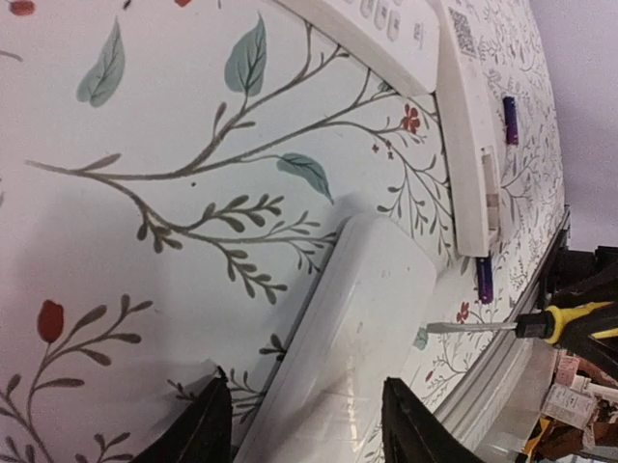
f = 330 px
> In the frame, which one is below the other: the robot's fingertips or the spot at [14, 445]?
the spot at [14, 445]
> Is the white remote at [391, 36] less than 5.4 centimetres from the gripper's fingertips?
no
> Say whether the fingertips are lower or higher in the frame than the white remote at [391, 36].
lower
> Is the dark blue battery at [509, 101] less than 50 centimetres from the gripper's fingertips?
yes
